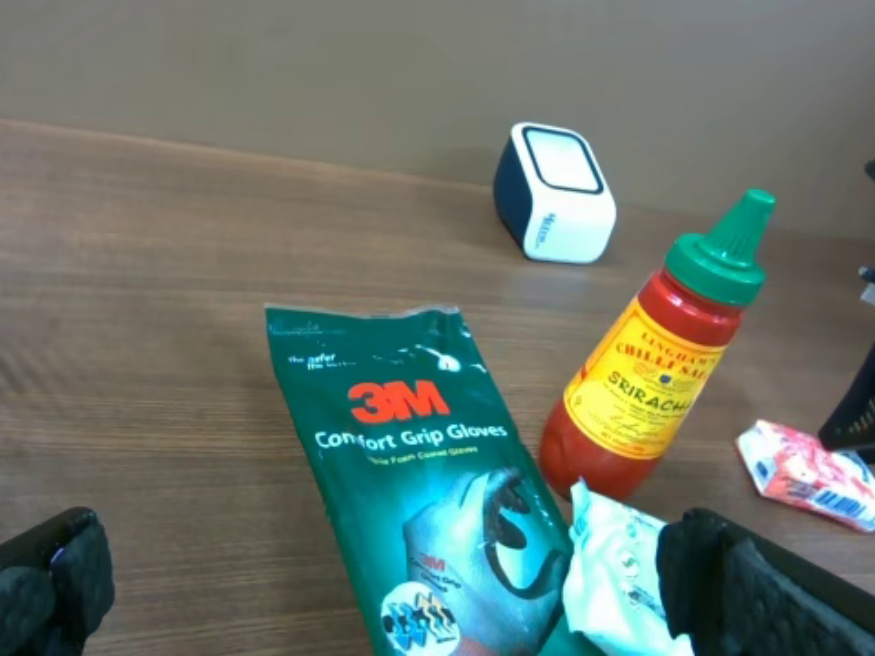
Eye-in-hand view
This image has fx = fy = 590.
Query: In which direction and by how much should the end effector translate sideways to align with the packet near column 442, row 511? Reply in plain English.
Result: Laterally, the packet near column 442, row 511 lies away from the gripper tips by 24 mm to the right.
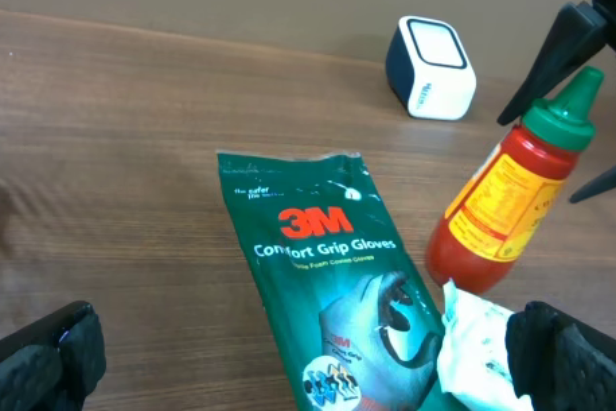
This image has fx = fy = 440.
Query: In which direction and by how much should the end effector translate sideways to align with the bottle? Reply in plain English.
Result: Laterally, the bottle lies away from the gripper tips by 126 mm to the right.
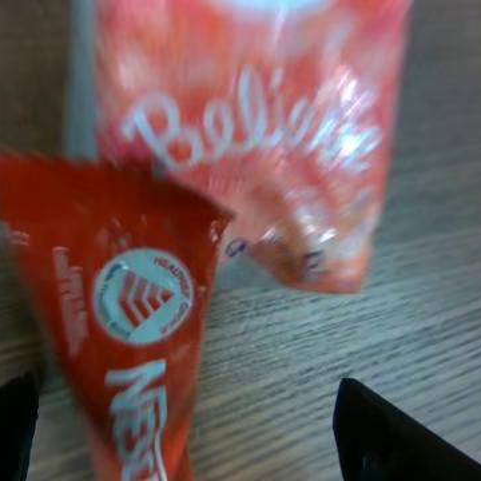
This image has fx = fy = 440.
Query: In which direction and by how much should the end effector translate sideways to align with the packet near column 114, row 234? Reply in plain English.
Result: Laterally, the packet near column 114, row 234 lies away from the gripper tips by 10 mm to the left.
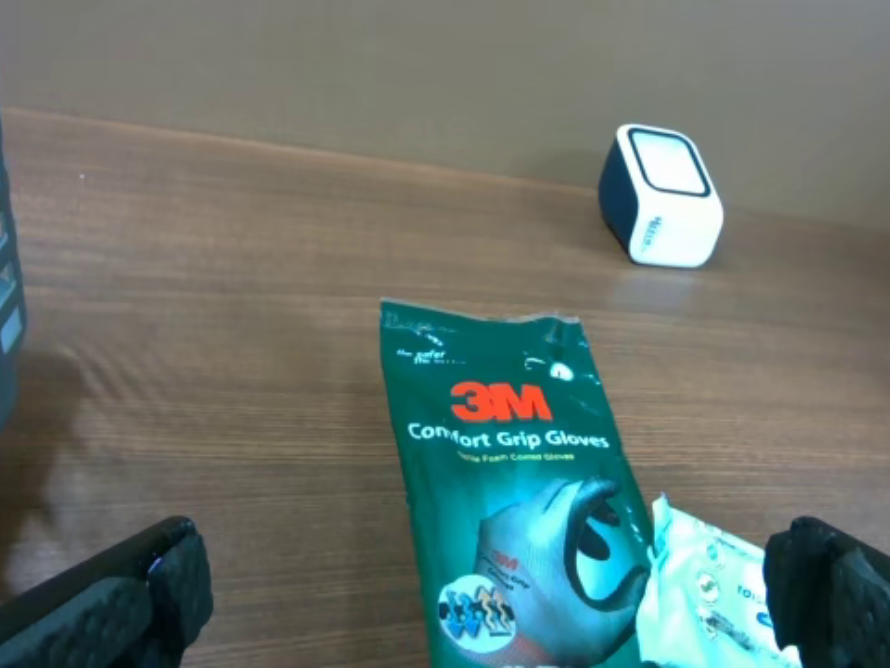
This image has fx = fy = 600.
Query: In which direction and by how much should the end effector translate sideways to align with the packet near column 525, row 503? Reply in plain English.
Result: Laterally, the packet near column 525, row 503 lies away from the gripper tips by 14 mm to the right.
